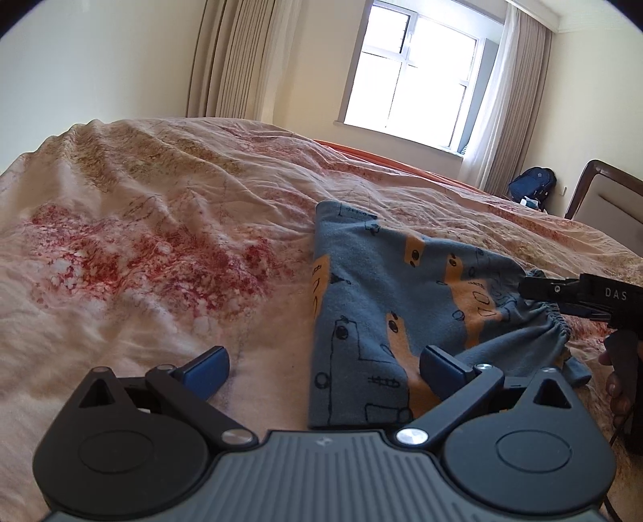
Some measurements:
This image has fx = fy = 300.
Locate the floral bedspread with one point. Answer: (x=160, y=225)
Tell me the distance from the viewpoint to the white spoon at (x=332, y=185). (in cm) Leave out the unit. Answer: not in the image
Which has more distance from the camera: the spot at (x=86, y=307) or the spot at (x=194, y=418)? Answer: spot at (x=86, y=307)
